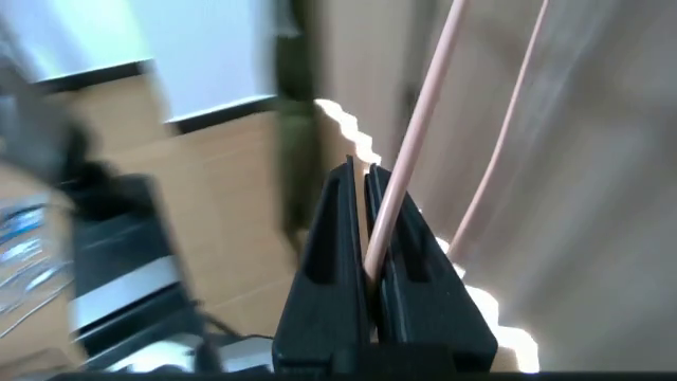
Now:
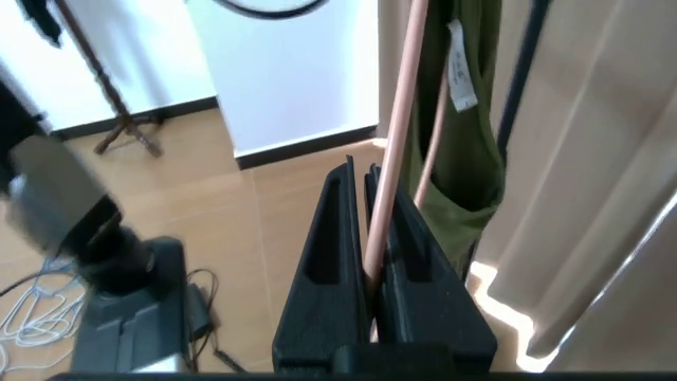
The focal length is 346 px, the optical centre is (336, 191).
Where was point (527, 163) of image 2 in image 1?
[439, 109]
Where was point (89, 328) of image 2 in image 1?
[79, 248]
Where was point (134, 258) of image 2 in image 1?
[108, 189]
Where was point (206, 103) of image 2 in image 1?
[128, 69]
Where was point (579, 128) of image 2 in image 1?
[472, 75]
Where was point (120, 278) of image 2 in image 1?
[101, 204]
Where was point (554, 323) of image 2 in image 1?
[464, 241]
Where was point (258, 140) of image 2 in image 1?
[193, 105]
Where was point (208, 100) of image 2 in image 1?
[131, 66]
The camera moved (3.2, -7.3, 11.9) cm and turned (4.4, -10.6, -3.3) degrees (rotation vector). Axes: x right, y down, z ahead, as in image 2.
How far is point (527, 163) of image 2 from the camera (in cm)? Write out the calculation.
In image 1: (439, 109)
Lens distortion: small
Corrected for the turn = (439, 109) rotated by (-4.4, 10.6, 3.3) degrees = (516, 140)
Shift in y = 140 - 163 = -23 px
Pixels from centre = 140 - 191 = -51 px
Depth = (focal length × move down - pixels from centre × move ahead) / shift = (346 × (-7.3) - (-51) × 11.9) / (-23) = (-2525.8 - (-606.9)) / (-23) = -1918.9 / (-23) = 83.4 cm
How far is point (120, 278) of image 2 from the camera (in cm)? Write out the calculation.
In image 1: (101, 204)
Lens distortion: small
Corrected for the turn = (101, 204) rotated by (-4.4, 10.6, 3.3) degrees = (183, 218)
Shift in x = 183 - 120 = 63 px
Pixels from centre = 183 - 336 = -153 px
Depth = (focal length × move right - pixels from centre × move ahead) / shift = (346 × 3.2 - (-153) × 11.9) / 63 = (1107.2 - (-1820.7)) / 63 = 2927.9 / 63 = 46.5 cm
